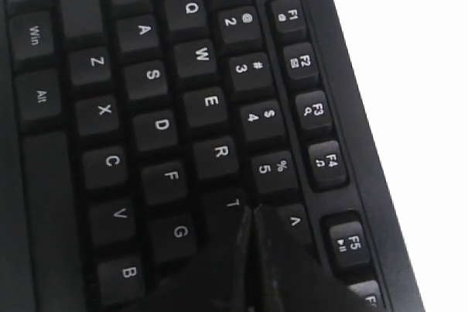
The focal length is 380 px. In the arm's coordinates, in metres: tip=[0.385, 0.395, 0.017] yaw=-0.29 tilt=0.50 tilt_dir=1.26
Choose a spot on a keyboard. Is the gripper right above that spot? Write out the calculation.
Keyboard: pixel (155, 131)
Spot straight below the gripper: (250, 250)
Gap right in the picture ≈ -0.034 m
Gap up in the picture ≈ 0.040 m
Picture right, in the arm's axes = (cos(yaw), sin(yaw)) = (cos(-0.29), sin(-0.29)) = (0.958, -0.286)
Picture up, in the arm's axes = (-sin(yaw), cos(yaw)) = (0.286, 0.958)
Move = gap right × picture right + gap up × picture up = -0.034 × (0.958, -0.286) + 0.040 × (0.286, 0.958) = (-0.021, 0.048) m
Goal = tip + move = (0.385, 0.395) + (-0.021, 0.048) = (0.364, 0.443) m
Distance to move = √((-0.021)² + 0.048²) = 0.052 m
Lined up (within 0.02 m)? 0.052 ≥ 0.02, so no
